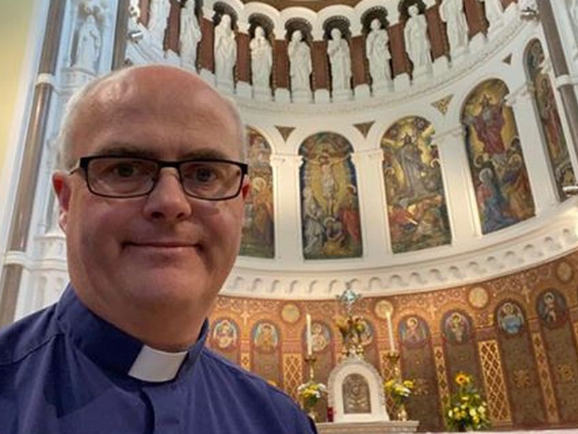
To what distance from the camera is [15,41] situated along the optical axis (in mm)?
5474

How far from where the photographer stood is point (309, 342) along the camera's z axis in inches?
373

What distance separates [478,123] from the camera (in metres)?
11.1

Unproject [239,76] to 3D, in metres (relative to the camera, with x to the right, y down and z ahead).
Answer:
(-1.26, -3.57, 12.97)

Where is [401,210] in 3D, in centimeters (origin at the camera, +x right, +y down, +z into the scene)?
(259, -15, 1176)

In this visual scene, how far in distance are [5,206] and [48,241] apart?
518 mm

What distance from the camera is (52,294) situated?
16.3 feet

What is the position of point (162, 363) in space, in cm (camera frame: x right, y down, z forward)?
(-24, 27, 94)

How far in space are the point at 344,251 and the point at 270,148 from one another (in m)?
3.14

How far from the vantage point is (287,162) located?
1246cm

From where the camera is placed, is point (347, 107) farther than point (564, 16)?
Yes

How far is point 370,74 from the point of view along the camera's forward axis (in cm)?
1324

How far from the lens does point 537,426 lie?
8.33 metres

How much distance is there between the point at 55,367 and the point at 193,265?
0.30 meters

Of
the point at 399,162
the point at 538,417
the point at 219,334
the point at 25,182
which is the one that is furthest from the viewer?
the point at 399,162

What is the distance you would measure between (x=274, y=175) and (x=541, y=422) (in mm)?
7397

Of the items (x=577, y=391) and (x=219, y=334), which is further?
(x=219, y=334)

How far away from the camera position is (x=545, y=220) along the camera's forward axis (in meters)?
8.91

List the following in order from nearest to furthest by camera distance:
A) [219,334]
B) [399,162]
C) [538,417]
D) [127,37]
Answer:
[127,37]
[538,417]
[219,334]
[399,162]

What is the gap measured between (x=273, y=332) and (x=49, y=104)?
6.75 meters

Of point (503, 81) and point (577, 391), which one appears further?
point (503, 81)

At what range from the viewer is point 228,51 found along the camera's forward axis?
13.0 metres

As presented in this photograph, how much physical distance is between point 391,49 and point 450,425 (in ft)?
30.3
